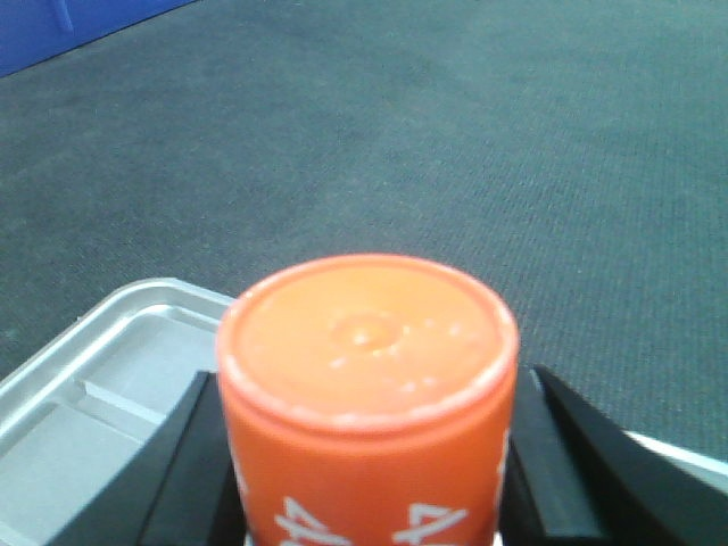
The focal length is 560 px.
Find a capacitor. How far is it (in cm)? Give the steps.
Position in the image: (367, 377)
Edges: (222, 399), (513, 399)
Apparent span = 513 - 222 = 291 px
Real span: about 3.7 cm
Depth = focal length * real span / apparent span = 560 * 3.7 / 291 = 7.1 cm
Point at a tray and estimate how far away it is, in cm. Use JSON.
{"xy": [92, 393], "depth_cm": 17.3}
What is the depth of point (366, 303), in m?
0.083
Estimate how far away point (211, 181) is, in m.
0.278
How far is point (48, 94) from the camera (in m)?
0.366
